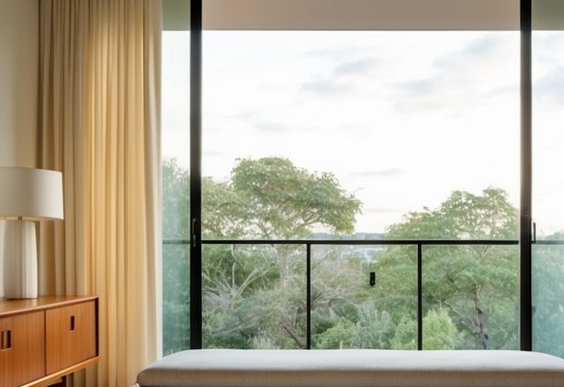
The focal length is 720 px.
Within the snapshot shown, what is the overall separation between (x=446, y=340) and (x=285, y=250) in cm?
161

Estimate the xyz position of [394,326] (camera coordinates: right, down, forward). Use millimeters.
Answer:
(1013, 1199, 6317)

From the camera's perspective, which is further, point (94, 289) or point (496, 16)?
point (496, 16)

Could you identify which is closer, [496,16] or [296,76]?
[496,16]

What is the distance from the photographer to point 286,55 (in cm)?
751

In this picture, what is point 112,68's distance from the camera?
4.44m

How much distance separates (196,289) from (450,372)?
7.44 feet

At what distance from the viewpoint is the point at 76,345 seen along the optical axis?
355 cm

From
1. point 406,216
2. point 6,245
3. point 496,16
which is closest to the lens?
point 6,245

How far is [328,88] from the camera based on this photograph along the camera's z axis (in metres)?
7.56

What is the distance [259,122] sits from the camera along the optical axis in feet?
24.8

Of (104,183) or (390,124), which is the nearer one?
(104,183)

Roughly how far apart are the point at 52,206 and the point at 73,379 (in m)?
1.28

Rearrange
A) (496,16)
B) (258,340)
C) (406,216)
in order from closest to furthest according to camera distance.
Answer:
(496,16)
(258,340)
(406,216)

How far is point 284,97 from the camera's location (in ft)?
24.8

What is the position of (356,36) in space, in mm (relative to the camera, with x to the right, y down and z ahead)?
(786, -1619, 7508)

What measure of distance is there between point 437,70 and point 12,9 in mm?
4469

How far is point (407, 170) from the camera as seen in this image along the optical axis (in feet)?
24.2

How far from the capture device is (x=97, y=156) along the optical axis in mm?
4383

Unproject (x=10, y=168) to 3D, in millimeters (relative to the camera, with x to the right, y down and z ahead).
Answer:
(-1247, -106, 3465)

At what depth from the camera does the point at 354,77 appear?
297 inches

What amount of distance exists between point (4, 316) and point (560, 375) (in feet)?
6.92

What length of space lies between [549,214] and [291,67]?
388 centimetres
